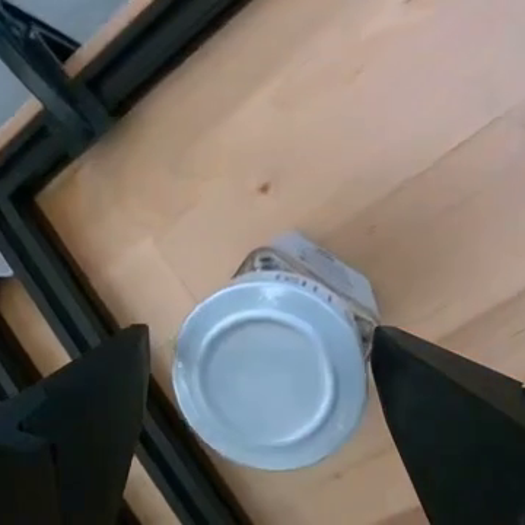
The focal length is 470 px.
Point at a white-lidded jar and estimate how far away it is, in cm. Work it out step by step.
Pixel: (273, 374)
Opposite edges: (217, 292), (355, 430)
Span in the image = √((355 - 217)² + (430 - 292)²) = 195 px
True span ≈ 4.5 cm
Distance = focal length · true span / span in the image = 470 · 4.5 / 195 = 10.8 cm
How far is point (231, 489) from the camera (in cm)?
23.7
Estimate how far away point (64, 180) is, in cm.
24.0
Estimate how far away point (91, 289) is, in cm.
24.2
